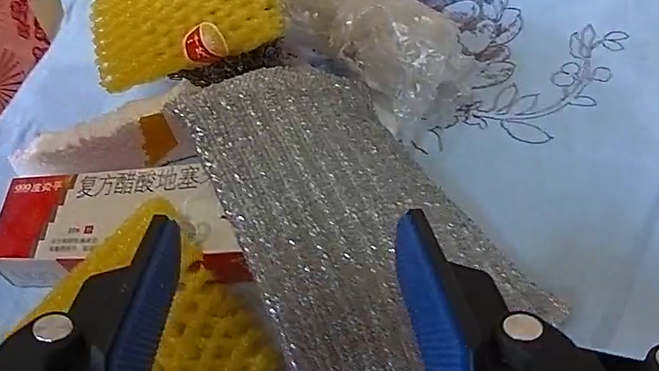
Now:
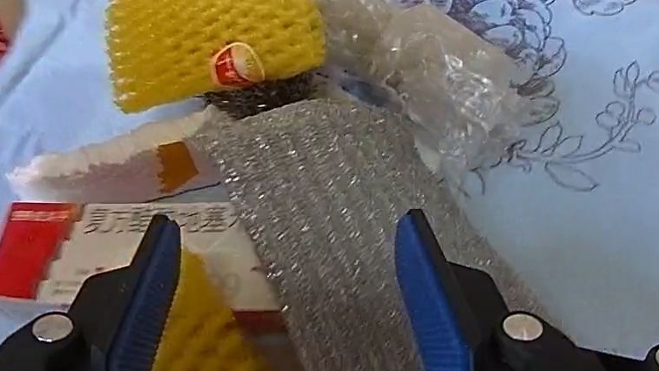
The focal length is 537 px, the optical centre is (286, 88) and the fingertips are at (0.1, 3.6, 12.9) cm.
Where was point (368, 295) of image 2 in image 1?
[322, 233]
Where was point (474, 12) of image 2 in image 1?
out of view
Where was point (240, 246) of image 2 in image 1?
[210, 198]
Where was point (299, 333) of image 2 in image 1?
[262, 271]
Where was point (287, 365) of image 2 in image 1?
[254, 304]
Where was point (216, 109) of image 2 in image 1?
[188, 82]
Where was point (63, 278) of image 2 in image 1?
[58, 236]
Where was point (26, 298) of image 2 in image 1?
[25, 257]
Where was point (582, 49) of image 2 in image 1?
[538, 16]
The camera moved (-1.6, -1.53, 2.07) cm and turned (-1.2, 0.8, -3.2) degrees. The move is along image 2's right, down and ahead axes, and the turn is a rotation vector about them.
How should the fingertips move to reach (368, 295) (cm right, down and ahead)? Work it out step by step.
Match in image 1: (322, 233)
Lens distortion: too large to triangulate
Depth: about 13.1 cm
Right of the camera: about 2.1 cm
Down from the camera: about 5.4 cm
Offset = (right, down, depth) - fingertips = (2.1, 5.4, 13.1) - (0.1, 3.6, 12.9) = (2.0, 1.8, 0.2) cm
Between the fingers? maybe
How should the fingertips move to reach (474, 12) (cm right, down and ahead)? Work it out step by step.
Match in image 1: out of view, so can't triangulate
Depth: about 25.2 cm
Right of the camera: about 9.3 cm
Down from the camera: about -3.7 cm
Offset = (right, down, depth) - fingertips = (9.3, -3.7, 25.2) - (0.1, 3.6, 12.9) = (9.2, -7.3, 12.3) cm
Between the fingers? no
